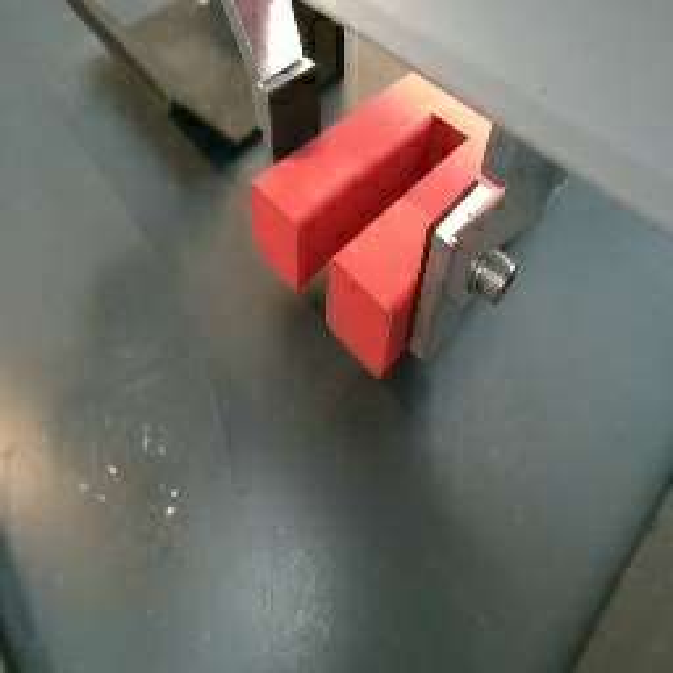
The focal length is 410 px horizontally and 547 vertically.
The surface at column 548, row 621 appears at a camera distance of 12.2 cm.
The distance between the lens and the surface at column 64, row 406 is 15.6 cm.
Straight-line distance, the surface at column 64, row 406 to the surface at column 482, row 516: 15.5 cm.
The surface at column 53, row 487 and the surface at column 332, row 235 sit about 11.9 cm from each other.
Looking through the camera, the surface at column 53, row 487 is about 14.3 cm away.
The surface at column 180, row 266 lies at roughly 18.3 cm from the camera.
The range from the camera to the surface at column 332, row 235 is 15.0 cm.
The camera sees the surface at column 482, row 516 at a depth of 13.5 cm.
